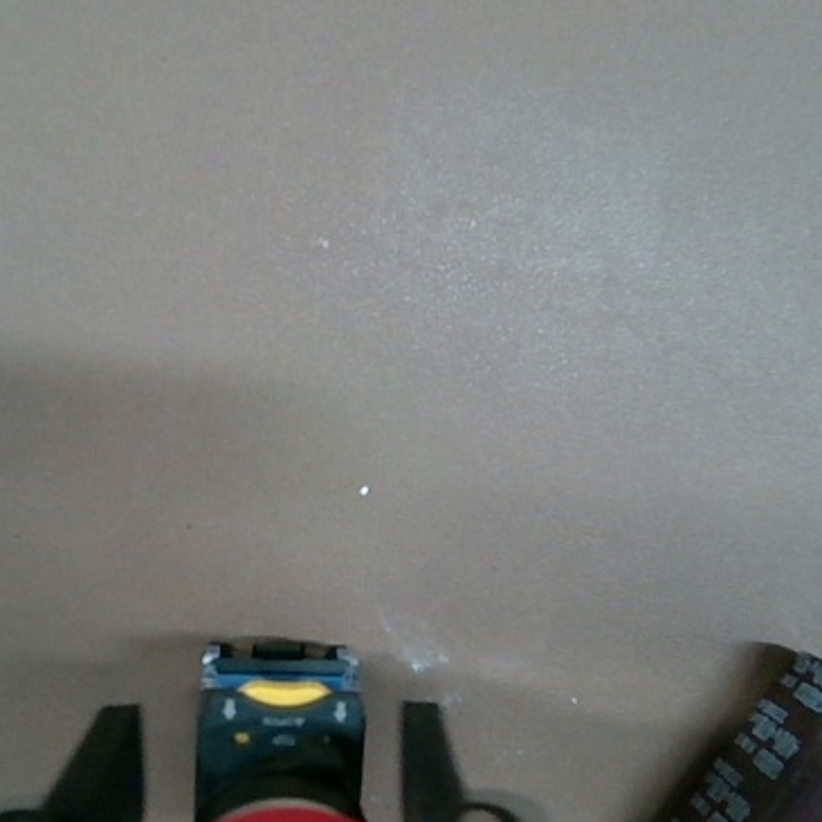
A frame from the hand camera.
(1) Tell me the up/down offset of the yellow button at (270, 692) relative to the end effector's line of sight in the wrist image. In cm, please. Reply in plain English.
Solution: From the hand camera's perspective, the yellow button at (270, 692) is offset from the gripper centerline by 1.5 centimetres up.
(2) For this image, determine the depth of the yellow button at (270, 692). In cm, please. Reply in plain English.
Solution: In this image, the depth of the yellow button at (270, 692) is roughly 15.4 centimetres.
